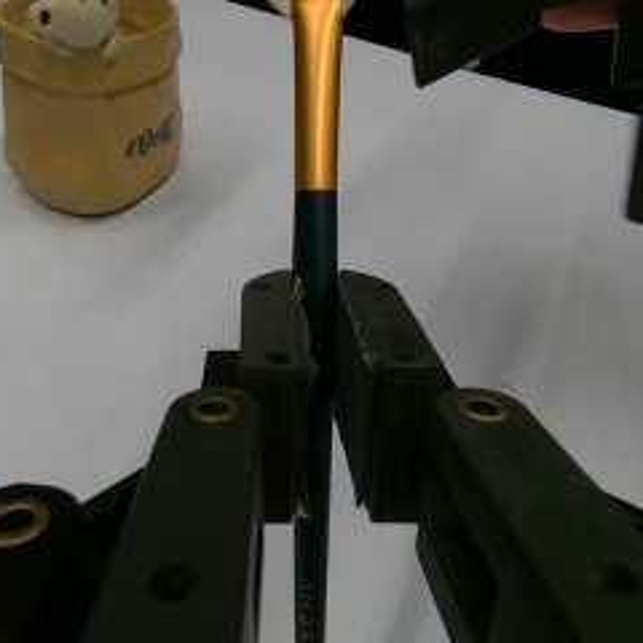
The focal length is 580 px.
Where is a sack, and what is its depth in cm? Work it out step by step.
Location: (92, 111)
Opposite edges: (4, 107), (180, 107)
Size in the image = 180 - 4 = 176 px
True size ≈ 7.6 cm
Depth = focal length * true size / size in the image = 580 * 7.6 / 176 = 25.0 cm
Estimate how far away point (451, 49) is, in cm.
15.9
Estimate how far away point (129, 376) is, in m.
0.212
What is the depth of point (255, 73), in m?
0.390
